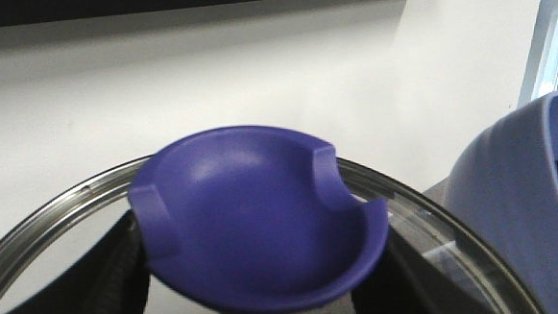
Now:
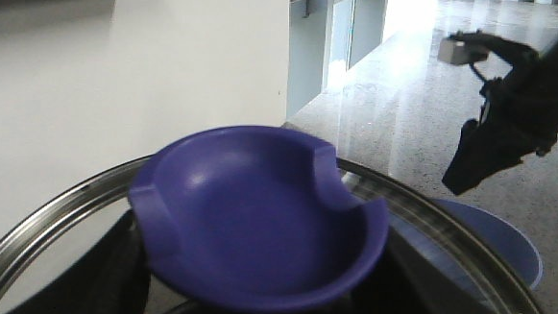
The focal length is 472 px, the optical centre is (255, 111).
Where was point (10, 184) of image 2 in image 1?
hidden
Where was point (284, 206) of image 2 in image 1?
moved
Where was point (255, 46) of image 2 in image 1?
[499, 57]
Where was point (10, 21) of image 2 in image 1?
[339, 17]
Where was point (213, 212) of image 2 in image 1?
moved
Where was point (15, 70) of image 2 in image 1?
[334, 56]
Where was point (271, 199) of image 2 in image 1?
moved
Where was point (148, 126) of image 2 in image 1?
[403, 118]
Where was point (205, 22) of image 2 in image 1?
[463, 29]
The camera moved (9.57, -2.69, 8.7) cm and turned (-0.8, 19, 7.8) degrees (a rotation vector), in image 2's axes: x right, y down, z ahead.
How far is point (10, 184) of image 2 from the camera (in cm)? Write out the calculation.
In image 1: hidden, so can't triangulate
Estimated depth ~ 36.4 cm
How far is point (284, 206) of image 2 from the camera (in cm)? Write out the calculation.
In image 1: it moved, so can't triangulate
Estimated depth ~ 11.9 cm
